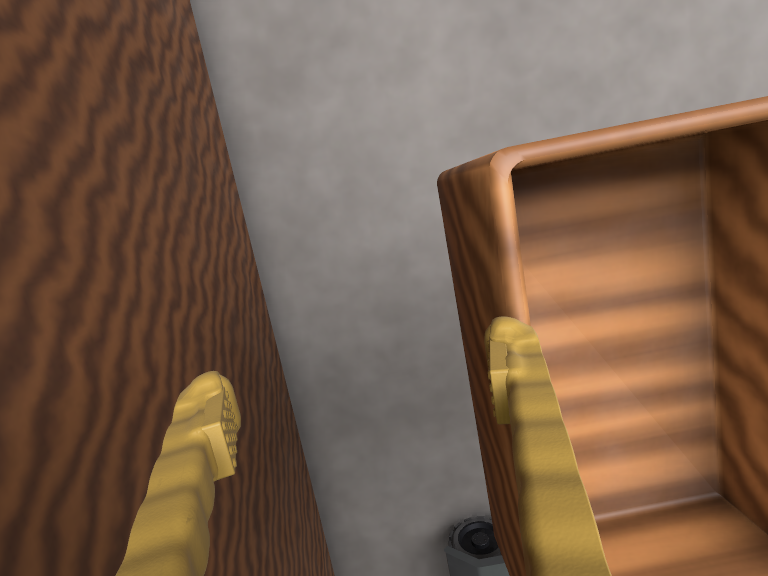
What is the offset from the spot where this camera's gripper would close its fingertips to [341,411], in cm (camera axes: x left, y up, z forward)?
(7.0, -19.6, 65.2)

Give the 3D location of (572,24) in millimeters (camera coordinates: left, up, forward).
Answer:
(-301, 421, 709)

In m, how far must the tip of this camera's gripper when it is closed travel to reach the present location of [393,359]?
0.644

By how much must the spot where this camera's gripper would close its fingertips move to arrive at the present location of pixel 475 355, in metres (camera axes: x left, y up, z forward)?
(-0.064, -0.008, 0.096)

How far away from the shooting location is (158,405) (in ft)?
1.215

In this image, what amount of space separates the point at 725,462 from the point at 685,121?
0.282 metres

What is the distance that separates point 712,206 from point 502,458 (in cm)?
21.1

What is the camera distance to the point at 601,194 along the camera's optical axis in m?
0.286

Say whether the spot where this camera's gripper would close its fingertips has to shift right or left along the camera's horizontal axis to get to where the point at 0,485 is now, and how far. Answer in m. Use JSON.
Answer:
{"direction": "left", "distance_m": 0.180}

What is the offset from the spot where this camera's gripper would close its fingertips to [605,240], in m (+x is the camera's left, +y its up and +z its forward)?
(-0.154, 0.064, 0.122)

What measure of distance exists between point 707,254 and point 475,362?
17.5cm

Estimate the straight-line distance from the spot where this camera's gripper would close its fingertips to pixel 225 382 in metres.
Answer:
0.050

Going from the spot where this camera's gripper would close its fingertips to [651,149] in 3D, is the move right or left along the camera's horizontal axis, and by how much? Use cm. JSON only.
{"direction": "right", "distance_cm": 17.9}

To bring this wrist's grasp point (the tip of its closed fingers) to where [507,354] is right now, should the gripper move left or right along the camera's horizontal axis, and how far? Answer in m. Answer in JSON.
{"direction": "right", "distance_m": 0.048}

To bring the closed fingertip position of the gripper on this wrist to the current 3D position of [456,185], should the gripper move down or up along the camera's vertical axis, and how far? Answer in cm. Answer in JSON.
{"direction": "up", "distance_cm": 8.5}

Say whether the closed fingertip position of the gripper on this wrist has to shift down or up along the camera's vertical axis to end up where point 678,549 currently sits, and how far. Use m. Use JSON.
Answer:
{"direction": "down", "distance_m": 0.141}

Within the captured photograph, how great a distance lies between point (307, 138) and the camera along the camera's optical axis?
72.7cm

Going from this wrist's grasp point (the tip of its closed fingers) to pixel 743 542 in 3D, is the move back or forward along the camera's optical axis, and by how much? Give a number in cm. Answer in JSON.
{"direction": "forward", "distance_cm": 12.1}

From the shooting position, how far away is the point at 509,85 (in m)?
0.723

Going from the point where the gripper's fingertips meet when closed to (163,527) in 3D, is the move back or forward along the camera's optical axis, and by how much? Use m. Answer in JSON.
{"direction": "back", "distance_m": 0.079}
